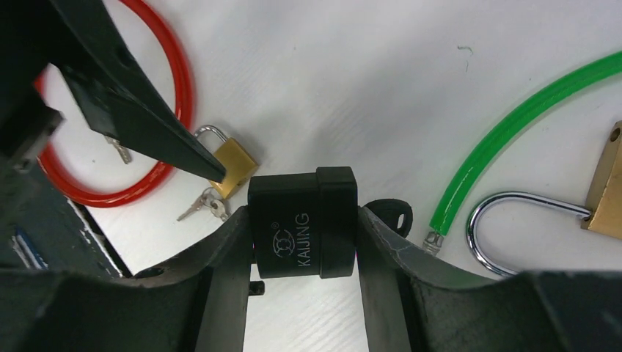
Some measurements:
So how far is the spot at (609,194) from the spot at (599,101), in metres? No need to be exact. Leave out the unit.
0.06
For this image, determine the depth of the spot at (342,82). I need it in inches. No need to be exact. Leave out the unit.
9
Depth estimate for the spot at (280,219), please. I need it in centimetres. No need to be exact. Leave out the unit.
14
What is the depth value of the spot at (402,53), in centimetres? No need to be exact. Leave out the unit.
22
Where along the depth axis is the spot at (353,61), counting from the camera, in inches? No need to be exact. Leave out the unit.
9
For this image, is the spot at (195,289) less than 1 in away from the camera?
Nope
